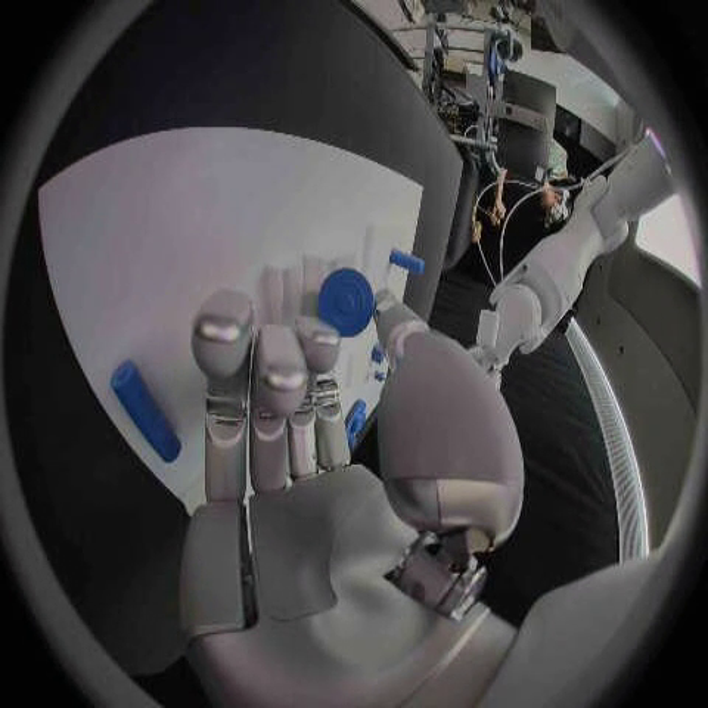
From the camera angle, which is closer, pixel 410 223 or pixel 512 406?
pixel 410 223

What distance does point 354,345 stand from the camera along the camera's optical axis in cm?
25.3

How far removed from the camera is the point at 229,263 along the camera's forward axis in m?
0.096

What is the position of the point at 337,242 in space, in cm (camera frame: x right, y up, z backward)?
(-1.2, 7.6, -16.3)

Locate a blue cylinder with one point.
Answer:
(146, 412)

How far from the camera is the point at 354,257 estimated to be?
0.625ft

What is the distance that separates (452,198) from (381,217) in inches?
15.86

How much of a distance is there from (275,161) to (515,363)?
179.3 centimetres

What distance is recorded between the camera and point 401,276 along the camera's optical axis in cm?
31.5

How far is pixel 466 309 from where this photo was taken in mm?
1761

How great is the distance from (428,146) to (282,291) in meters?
0.306

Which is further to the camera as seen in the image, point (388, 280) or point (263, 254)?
point (388, 280)

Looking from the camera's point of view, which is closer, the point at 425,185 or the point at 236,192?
the point at 236,192

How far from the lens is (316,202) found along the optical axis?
129 mm

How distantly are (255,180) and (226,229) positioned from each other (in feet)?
0.092

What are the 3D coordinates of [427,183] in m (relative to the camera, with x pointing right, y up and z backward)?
(0.130, 0.229, -0.279)

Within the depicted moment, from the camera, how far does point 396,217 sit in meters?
0.232

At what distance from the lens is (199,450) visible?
114 mm
